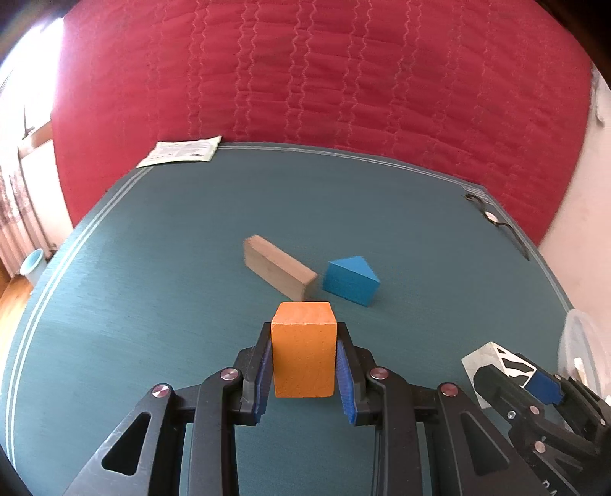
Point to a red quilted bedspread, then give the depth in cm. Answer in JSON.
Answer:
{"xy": [325, 84], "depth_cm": 33.8}

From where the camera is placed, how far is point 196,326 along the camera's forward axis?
5.82 inches

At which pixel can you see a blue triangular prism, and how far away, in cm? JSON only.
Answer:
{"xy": [349, 281], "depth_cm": 16.7}

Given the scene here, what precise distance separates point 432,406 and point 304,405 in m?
0.08

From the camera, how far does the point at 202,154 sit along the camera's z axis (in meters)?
0.34

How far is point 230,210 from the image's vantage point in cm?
24.4

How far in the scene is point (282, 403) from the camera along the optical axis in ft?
0.40

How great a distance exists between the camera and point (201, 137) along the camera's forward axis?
38.9cm

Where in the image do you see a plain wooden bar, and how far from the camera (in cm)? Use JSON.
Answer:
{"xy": [279, 272], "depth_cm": 16.3}

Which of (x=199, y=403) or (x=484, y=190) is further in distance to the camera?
(x=484, y=190)

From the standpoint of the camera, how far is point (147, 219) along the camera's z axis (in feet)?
0.72

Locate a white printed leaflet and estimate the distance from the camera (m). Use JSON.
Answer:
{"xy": [181, 153], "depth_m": 0.341}

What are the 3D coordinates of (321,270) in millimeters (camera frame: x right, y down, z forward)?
(12, 2, 198)

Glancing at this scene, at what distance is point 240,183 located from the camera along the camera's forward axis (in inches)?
11.31

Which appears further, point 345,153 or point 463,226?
point 345,153

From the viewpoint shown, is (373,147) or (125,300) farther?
(373,147)

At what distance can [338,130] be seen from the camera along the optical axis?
0.40 metres

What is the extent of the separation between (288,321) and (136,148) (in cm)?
54.2

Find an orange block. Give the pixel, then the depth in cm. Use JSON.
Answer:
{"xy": [304, 353], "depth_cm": 10.5}

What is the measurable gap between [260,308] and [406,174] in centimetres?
37.2

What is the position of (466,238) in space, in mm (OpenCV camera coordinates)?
(220, -41, 271)

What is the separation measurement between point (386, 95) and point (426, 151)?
0.15 m
